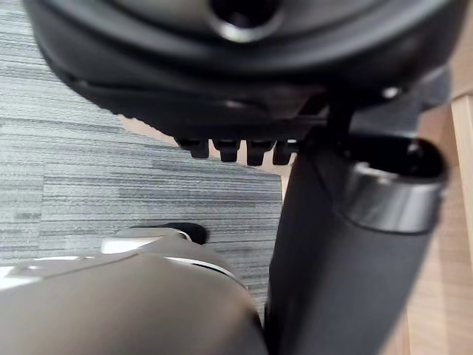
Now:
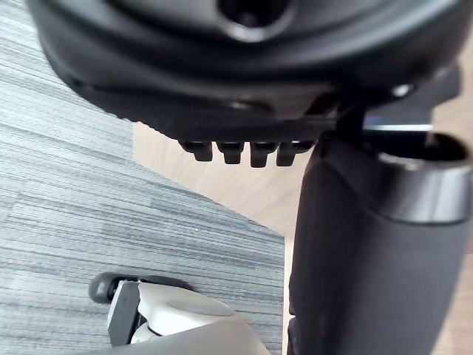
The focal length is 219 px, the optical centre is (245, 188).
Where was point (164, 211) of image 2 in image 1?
[166, 170]
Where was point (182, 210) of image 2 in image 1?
[181, 166]
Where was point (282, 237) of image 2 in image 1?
[278, 176]
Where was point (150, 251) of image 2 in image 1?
[162, 206]
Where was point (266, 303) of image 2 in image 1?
[268, 232]
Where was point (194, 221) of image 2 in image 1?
[194, 174]
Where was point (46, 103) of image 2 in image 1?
[34, 88]
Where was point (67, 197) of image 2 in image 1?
[82, 172]
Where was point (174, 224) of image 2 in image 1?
[177, 180]
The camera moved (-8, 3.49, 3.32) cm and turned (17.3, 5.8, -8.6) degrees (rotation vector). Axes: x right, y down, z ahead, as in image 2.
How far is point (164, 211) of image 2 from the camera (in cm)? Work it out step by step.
In image 1: (166, 170)
Lens distortion: small
Without the rotation = (166, 170) rotated by (-17.3, -5.8, 8.6) degrees = (137, 223)
Shift in x = 137 - 164 = -27 px
Pixels from centre = 137 - 245 = -108 px
Depth = (focal length · move right - pixels from centre · move ahead) / shift = (219 · (-8) - (-108) · 3.32) / (-27) = (-1752 - (-358.56)) / (-27) = -1393.44 / (-27) = 51.6 cm
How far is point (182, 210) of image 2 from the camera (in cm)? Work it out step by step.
In image 1: (181, 166)
Lens distortion: small
Without the rotation = (181, 166) rotated by (-17.3, -5.8, 8.6) degrees = (155, 221)
Shift in x = 155 - 182 = -27 px
Pixels from centre = 155 - 245 = -90 px
Depth = (focal length · move right - pixels from centre · move ahead) / shift = (219 · (-8) - (-90) · 3.32) / (-27) = (-1752 - (-298.8)) / (-27) = -1453.2 / (-27) = 53.8 cm
